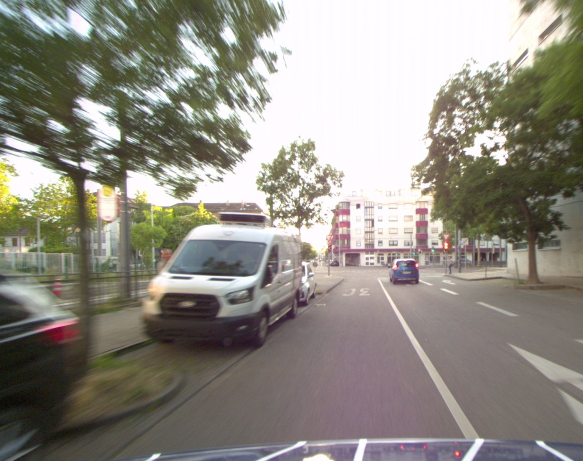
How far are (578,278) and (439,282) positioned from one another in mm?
8201

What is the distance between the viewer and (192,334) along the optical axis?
227 inches

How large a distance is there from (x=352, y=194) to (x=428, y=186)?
62.5 metres

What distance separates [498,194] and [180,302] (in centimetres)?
1163

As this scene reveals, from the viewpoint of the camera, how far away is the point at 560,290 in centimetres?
1313

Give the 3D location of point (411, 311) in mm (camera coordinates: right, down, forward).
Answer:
(3871, 2593, 10410)

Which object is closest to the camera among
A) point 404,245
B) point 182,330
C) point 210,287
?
point 182,330

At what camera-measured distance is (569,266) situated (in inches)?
646

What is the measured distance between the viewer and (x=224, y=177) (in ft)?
15.1

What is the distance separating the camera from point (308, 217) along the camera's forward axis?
15234 millimetres

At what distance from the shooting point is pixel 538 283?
14155 millimetres

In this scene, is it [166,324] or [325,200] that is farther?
[325,200]

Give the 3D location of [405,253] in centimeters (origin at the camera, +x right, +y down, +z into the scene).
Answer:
(2576, 504, 7394)

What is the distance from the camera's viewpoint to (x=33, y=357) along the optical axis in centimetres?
277

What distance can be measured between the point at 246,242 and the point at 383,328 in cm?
385

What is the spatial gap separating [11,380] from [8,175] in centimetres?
227

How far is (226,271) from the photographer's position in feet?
26.2

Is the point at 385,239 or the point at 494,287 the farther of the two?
the point at 385,239

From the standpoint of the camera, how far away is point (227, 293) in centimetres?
606

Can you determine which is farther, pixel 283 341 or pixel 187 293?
pixel 283 341

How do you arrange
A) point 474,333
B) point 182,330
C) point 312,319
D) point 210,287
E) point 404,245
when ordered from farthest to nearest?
point 404,245
point 312,319
point 474,333
point 210,287
point 182,330

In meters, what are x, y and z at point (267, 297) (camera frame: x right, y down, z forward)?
(-0.42, 1.34, 6.97)

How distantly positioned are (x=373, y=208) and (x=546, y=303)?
2714 inches
